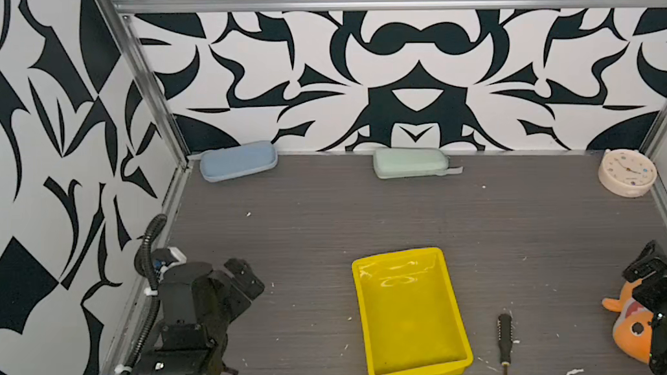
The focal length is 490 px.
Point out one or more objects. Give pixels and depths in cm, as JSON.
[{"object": "black handled screwdriver", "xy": [504, 326], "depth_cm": 92.3}, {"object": "green eyeglass case", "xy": [388, 164], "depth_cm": 117.1}, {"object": "yellow plastic bin", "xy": [412, 329], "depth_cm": 93.0}, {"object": "pink round clock", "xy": [626, 172], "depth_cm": 116.5}]
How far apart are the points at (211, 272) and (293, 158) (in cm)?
65.3
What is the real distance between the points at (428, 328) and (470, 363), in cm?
12.9
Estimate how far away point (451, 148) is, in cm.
127.4
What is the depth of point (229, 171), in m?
1.174
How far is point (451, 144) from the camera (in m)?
1.263
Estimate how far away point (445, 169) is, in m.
1.176
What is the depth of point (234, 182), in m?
1.181
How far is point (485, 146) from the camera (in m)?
1.274
